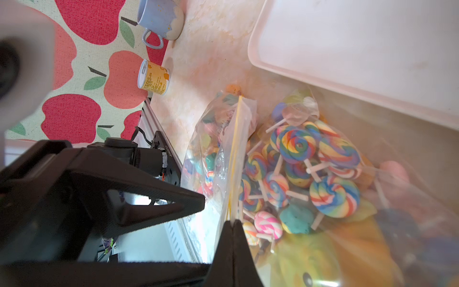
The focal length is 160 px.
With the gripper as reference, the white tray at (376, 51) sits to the right.
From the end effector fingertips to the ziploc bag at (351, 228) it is 7.6cm.
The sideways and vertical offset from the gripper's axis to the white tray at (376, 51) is 11.9cm to the right and 8.9cm up.
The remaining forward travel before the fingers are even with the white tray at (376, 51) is 8.6cm.
